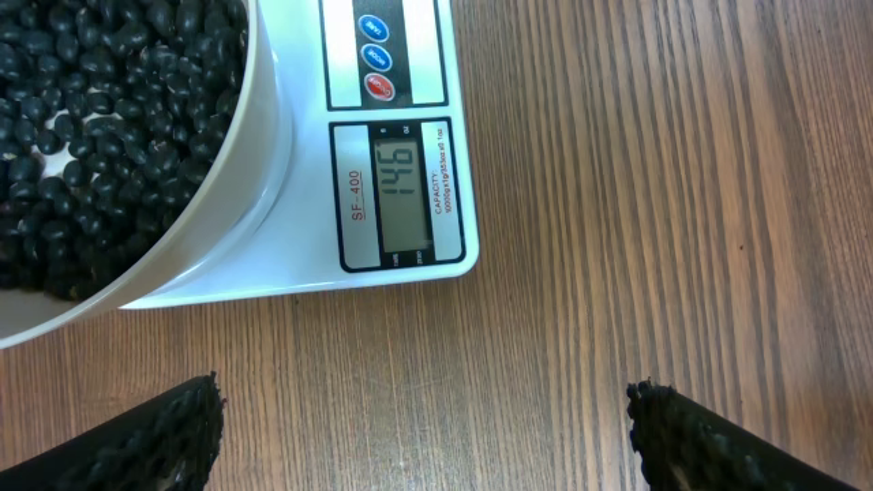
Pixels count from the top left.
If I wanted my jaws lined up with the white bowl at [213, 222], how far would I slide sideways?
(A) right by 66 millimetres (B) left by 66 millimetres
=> (B) left by 66 millimetres
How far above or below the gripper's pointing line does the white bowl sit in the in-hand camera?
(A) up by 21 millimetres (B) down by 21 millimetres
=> (A) up by 21 millimetres
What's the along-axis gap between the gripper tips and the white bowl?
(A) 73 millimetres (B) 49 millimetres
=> (B) 49 millimetres
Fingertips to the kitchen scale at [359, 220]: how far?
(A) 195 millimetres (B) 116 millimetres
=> (B) 116 millimetres
